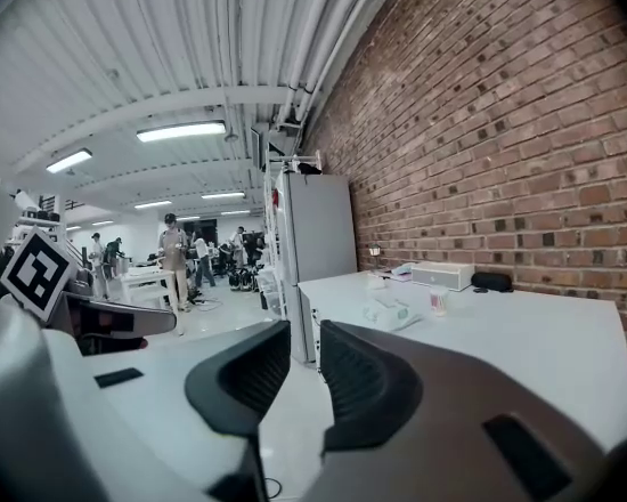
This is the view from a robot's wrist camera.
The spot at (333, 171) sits 167 cm from the camera.
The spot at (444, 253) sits 71 cm from the camera.
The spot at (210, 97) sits 135 cm from the camera.
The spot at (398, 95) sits 72 cm from the camera.
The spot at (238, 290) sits 358 cm from the camera.
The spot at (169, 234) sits 215 cm from the camera.
